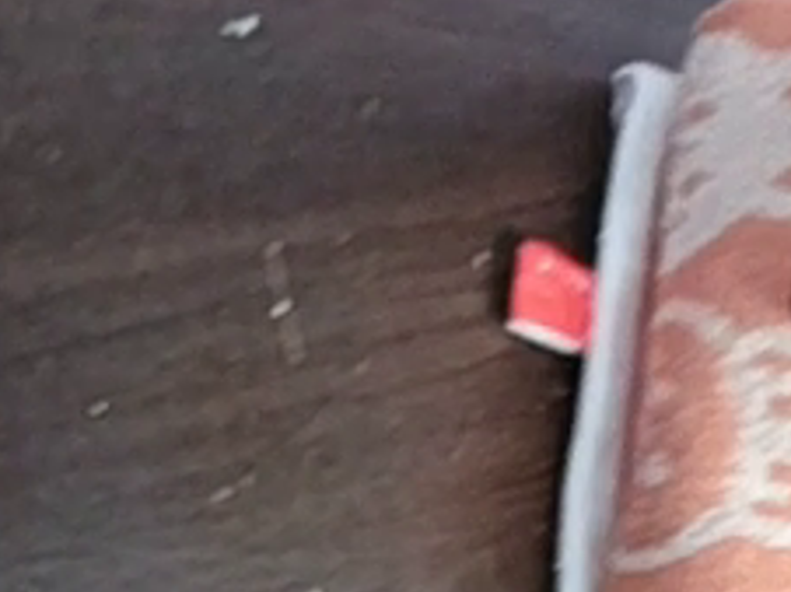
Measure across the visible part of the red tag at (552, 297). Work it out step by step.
Actual span ≈ 1.7 cm
Edge pixels: (546, 344), (559, 251)
Apparent span = √((559 − 546)² + (344 − 251)²) = 94 px
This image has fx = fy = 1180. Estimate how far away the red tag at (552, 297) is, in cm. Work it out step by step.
Distance from the camera = focal length × actual span / apparent span = 1180 × 1.7 / 94 = 21.3 cm
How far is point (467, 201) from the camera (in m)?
0.207
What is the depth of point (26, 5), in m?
0.156
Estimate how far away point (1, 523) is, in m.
0.148
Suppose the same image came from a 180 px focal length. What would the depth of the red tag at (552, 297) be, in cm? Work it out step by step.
Distance from the camera = focal length × actual span / apparent span = 180 × 1.7 / 94 = 3.3 cm
